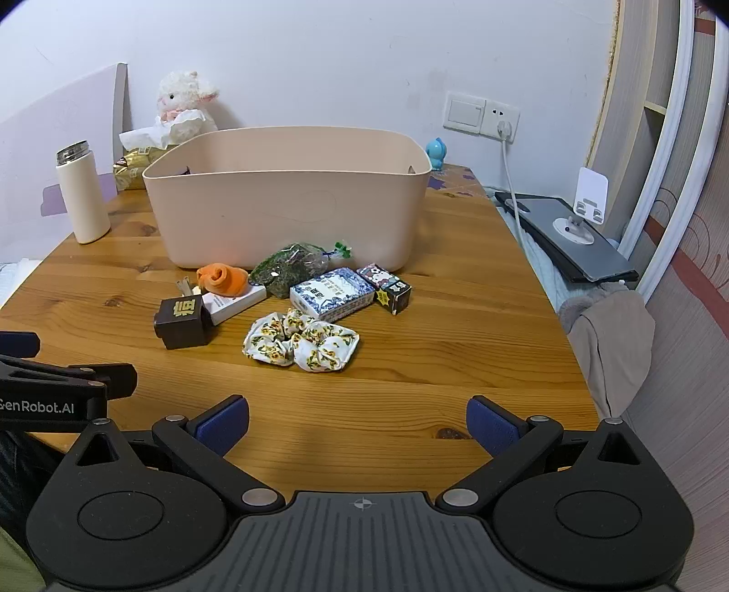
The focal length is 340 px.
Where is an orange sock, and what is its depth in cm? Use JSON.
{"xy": [223, 279], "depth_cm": 28.2}
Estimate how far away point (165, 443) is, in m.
0.072
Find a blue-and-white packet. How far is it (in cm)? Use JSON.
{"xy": [332, 293], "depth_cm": 30.4}
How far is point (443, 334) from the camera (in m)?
0.308
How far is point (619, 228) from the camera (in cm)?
74.1
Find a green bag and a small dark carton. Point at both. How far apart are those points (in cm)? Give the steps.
Green bag: pixel (286, 267), depth ≈ 30.5 cm
Small dark carton: pixel (387, 283), depth ≈ 31.8 cm
Offset in the image plane ≈ 9.4 cm
Depth offset = 31.8 - 30.5 = 1.3 cm
Total distance = sqrt(offset in the image plane^2 + depth offset^2) = sqrt(9.4^2 + 1.3^2) = 9.5 cm
